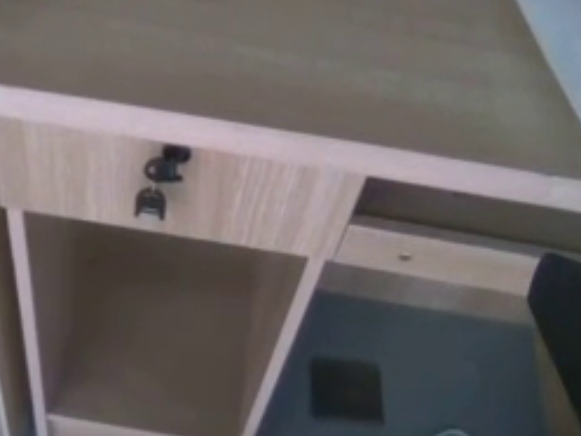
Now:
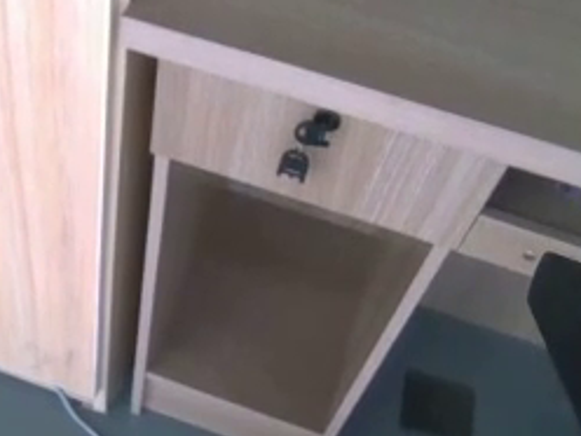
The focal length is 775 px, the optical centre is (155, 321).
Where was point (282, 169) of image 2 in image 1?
[140, 209]
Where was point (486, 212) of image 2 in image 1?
[353, 221]
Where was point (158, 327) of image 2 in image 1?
[49, 370]
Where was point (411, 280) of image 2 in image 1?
[295, 288]
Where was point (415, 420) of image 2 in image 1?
[325, 408]
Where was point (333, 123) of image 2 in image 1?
[183, 156]
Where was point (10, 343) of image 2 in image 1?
out of view
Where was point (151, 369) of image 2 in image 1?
[51, 411]
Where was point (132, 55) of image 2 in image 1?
out of view
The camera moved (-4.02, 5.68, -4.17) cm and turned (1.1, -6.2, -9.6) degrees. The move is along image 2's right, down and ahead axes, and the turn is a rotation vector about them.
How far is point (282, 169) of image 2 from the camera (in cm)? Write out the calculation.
Same point in image 1: (140, 209)
Lens distortion: small
Without the rotation = (140, 209) rotated by (-1.1, 6.2, 9.6) degrees = (241, 230)
Shift in y = 230 - 169 = 61 px
Pixels from centre = 230 - 321 = -91 px
Depth = (focal length * move down - pixels from centre * move ahead) / shift = (775 * 5.68 - (-91) * (-4.17)) / 61 = (4402 - 379.47) / 61 = 4022.53 / 61 = 65.9 cm
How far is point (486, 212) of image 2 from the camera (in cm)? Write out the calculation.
Same point in image 1: (353, 221)
Lens distortion: small
Without the rotation = (353, 221) rotated by (-1.1, 6.2, 9.6) degrees = (458, 275)
Shift in y = 275 - 212 = 63 px
Pixels from centre = 275 - 321 = -46 px
Depth = (focal length * move down - pixels from centre * move ahead) / shift = (775 * 5.68 - (-46) * (-4.17)) / 63 = (4402 - 191.82) / 63 = 4210.18 / 63 = 66.8 cm
